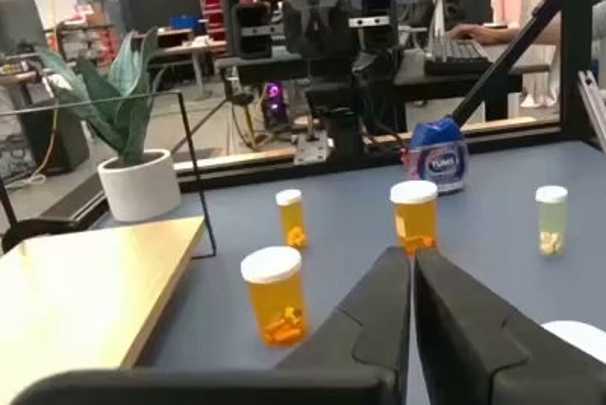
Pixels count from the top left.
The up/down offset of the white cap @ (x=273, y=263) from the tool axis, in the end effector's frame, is 109 millimetres down.
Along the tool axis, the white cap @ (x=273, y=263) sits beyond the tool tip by 196 millimetres.
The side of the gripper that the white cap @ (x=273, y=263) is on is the left.
